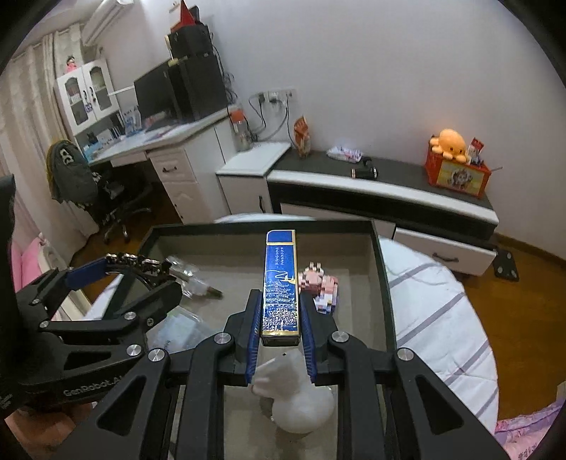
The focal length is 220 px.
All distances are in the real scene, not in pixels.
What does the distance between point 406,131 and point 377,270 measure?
42.06 inches

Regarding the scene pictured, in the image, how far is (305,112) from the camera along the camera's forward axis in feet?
3.373

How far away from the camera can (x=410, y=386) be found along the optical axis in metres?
0.048

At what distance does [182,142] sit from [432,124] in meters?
1.223

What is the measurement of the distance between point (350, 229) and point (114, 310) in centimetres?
27.4

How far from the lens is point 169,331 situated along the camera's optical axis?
0.564 ft

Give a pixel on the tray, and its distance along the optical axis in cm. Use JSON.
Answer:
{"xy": [380, 269], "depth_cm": 17.3}

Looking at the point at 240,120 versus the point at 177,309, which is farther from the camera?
the point at 240,120

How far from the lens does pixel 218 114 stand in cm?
99.1

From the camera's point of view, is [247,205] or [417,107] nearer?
[417,107]

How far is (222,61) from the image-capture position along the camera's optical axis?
3.017 ft

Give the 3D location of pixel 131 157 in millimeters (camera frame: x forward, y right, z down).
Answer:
(1004, -871, -500)

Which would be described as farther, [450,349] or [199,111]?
[199,111]

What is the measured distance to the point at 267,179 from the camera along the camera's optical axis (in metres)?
1.009

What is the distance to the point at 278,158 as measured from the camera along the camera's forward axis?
1098 millimetres

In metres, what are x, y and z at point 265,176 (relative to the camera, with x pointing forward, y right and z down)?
(1.010, -0.067, -0.314)

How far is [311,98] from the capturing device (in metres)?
0.958

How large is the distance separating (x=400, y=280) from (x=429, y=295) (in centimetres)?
3.8
